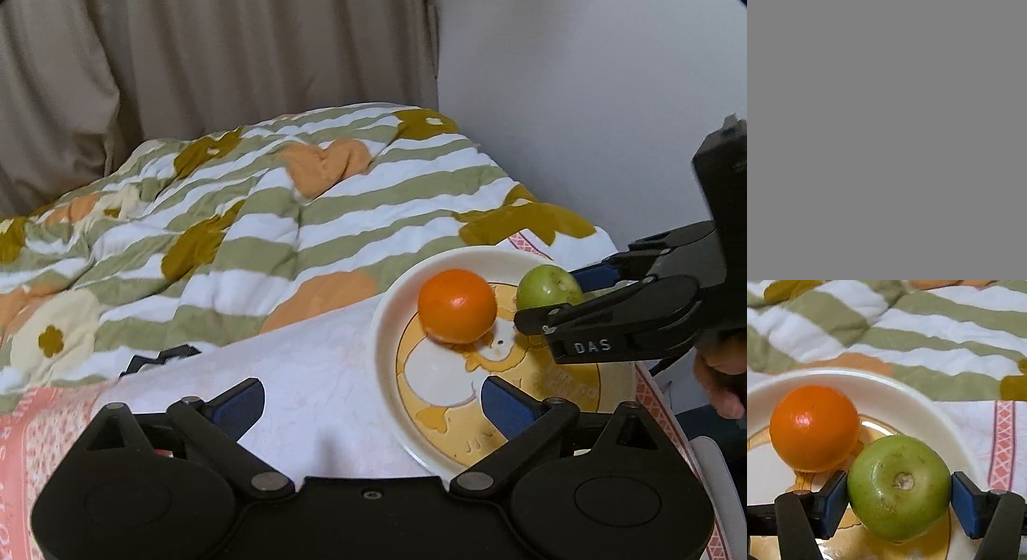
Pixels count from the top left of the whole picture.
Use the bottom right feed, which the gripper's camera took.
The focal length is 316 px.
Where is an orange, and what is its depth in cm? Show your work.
Position in the image: (814, 433)
Opposite edges: (814, 384), (814, 474)
Span in the image = 474 - 384 = 90 px
Real span: about 5.5 cm
Depth = focal length * real span / span in the image = 316 * 5.5 / 90 = 19.3 cm
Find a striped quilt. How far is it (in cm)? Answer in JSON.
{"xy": [893, 283], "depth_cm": 62.9}
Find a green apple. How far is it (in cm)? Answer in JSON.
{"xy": [900, 486], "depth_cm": 12.3}
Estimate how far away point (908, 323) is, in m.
0.601
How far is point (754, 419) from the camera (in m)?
0.211
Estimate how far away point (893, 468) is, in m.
0.126
